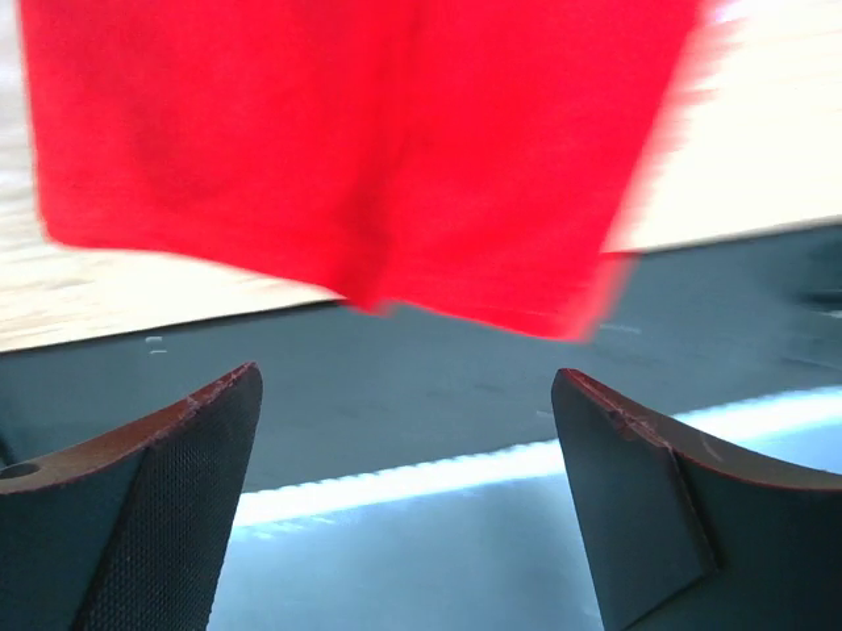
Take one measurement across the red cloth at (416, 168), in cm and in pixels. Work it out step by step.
True span ≈ 24.1 cm
Edge pixels: (37, 168), (632, 168)
Apparent span = 632 - 37 = 595 px
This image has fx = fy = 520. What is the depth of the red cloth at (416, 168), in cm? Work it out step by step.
Depth = focal length × true span / apparent span = 520 × 24.1 / 595 = 21.1 cm
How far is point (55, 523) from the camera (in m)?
0.063
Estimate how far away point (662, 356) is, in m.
0.285
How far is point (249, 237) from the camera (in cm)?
21.8
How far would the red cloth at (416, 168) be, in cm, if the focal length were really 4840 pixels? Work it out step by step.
Depth = focal length × true span / apparent span = 4840 × 24.1 / 595 = 196.0 cm
